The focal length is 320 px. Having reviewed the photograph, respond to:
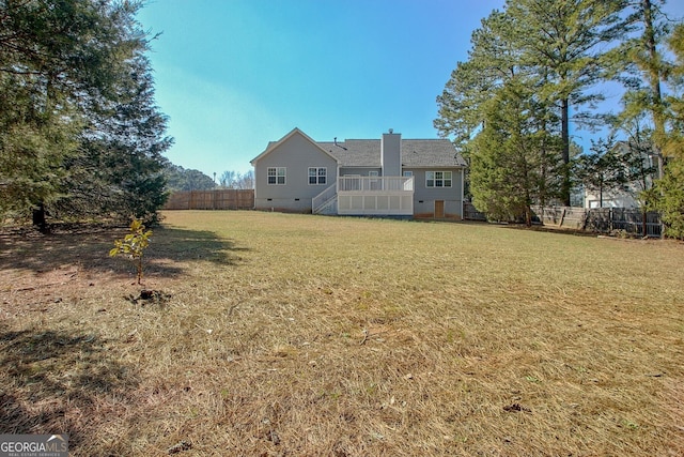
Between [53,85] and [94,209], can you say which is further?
[94,209]

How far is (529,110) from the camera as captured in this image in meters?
17.6

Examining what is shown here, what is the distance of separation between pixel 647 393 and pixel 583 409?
0.59m

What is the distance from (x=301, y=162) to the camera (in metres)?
24.7

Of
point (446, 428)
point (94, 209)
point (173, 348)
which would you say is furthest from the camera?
point (94, 209)

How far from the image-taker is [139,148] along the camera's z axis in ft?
39.3

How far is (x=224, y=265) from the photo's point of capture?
5.76m

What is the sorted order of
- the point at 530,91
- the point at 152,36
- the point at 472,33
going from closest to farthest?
the point at 152,36 → the point at 530,91 → the point at 472,33

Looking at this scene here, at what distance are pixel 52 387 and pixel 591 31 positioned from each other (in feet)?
84.2

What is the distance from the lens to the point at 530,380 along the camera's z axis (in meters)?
2.35

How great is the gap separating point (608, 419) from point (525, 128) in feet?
62.3

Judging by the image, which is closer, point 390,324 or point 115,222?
point 390,324

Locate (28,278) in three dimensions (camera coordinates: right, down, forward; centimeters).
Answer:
(-468, 75, 481)

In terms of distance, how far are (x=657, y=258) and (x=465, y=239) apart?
481cm

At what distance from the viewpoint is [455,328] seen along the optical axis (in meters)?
3.26

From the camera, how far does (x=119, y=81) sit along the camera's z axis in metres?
6.17

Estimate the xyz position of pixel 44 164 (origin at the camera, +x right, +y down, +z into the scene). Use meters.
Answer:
(-6.43, -1.39, 6.96)

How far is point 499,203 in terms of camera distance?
18281mm

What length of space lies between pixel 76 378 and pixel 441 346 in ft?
9.31

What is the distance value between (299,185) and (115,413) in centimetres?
2339

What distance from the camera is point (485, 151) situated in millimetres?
18844

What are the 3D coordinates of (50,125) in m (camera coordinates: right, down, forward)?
(-5.41, -1.91, 5.99)

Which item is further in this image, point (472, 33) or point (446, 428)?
point (472, 33)
